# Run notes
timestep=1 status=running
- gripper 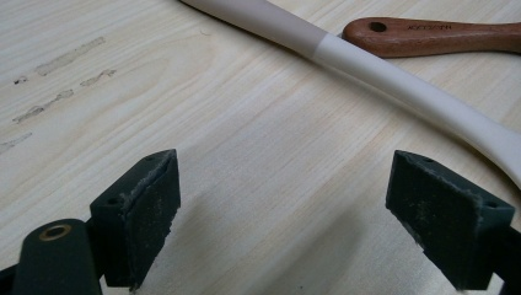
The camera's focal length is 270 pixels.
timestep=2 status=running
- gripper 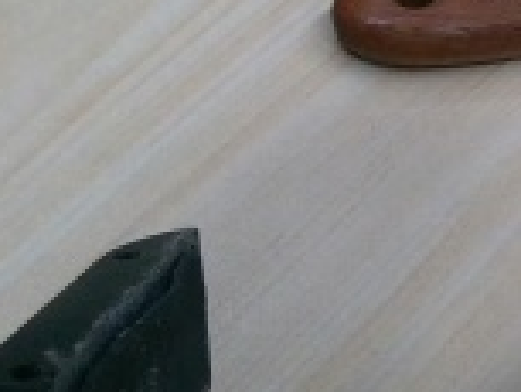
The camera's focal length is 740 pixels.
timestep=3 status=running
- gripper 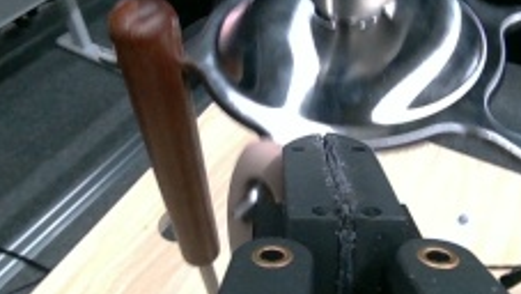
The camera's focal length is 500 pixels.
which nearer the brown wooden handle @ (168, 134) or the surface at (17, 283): brown wooden handle @ (168, 134)
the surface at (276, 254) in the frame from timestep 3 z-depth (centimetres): 7.2
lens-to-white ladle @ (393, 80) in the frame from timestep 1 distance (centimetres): 12.6
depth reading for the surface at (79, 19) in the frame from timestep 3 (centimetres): 182.9
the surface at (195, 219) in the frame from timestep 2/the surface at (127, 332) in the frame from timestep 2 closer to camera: surface at (127, 332) in the frame from timestep 2
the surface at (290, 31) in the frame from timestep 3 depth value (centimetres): 13.4
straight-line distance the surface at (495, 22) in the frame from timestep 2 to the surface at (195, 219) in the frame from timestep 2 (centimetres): 7.5
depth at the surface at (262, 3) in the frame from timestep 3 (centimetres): 14.1
